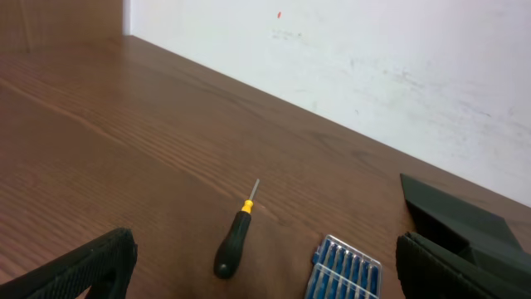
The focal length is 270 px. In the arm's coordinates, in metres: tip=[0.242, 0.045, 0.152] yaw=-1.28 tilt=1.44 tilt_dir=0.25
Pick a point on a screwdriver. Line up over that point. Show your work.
Screwdriver: at (227, 258)
Going straight down, the gripper lands: below the picture
Offset right in the picture ≈ 0.008 m
Offset up in the picture ≈ 0.090 m
Picture right, in the arm's axes = (cos(yaw), sin(yaw)) = (cos(-1.28), sin(-1.28)) = (0.287, -0.958)
Picture up, in the arm's axes = (-sin(yaw), cos(yaw)) = (0.958, 0.287)
Move = offset right × picture right + offset up × picture up = 0.008 × (0.287, -0.958) + 0.090 × (0.958, 0.287) = (0.089, 0.018) m
Goal = tip + move = (0.242, 0.045) + (0.089, 0.018) = (0.331, 0.063) m
Distance to move = √(0.089² + 0.018²) = 0.091 m
Lined up before moving (within 0.02 m)? 0.091 ≥ 0.02, so no
